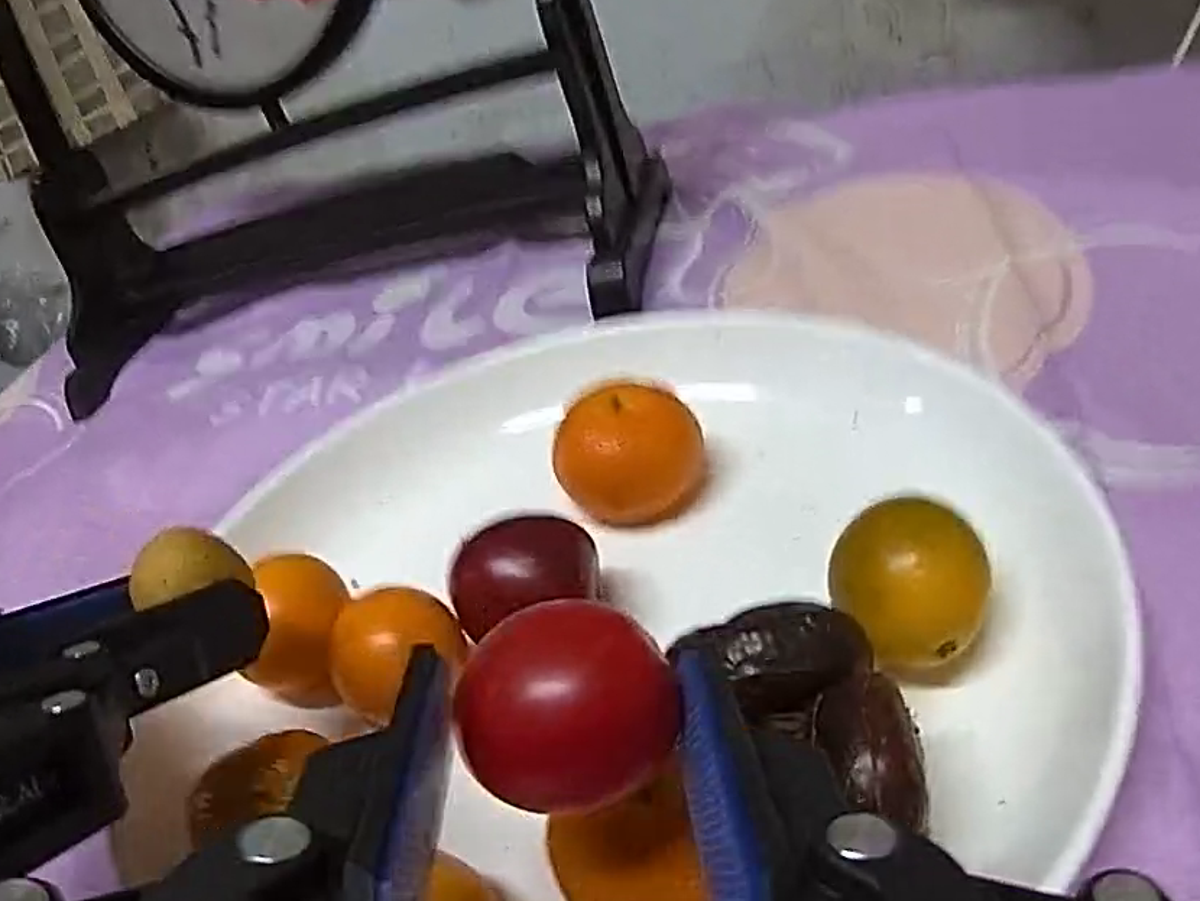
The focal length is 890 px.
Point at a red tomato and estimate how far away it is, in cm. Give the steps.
Position in the image: (570, 699)
Edge pixels: (467, 761), (660, 653)
Apparent size = √((660 − 467)² + (761 − 653)²) = 221 px
Real size ≈ 3.0 cm
Distance = focal length × real size ÷ apparent size = 890 × 3.0 ÷ 221 = 12.1 cm
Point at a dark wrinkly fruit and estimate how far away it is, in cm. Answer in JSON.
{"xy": [780, 660], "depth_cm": 16.3}
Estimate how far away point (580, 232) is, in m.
0.456
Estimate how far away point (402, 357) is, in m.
0.391
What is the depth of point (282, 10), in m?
0.382
